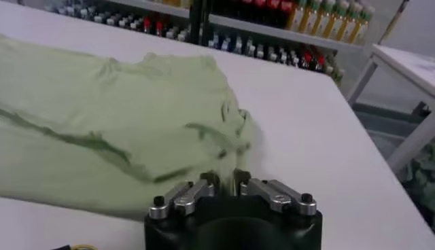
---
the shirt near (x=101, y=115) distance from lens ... 13.6 inches
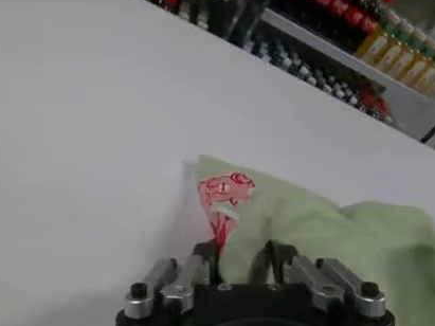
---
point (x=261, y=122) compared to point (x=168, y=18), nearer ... point (x=261, y=122)
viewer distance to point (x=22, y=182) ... 8.0 inches
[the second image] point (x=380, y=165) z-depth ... 19.7 inches
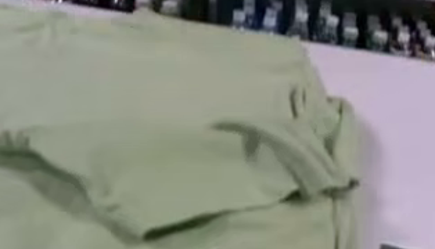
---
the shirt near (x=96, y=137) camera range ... 12.2 inches
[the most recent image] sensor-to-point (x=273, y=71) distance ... 16.7 inches
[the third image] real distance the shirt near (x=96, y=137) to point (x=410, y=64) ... 13.4 inches
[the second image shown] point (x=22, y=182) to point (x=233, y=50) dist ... 15.3 inches
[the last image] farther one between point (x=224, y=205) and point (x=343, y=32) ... point (x=343, y=32)
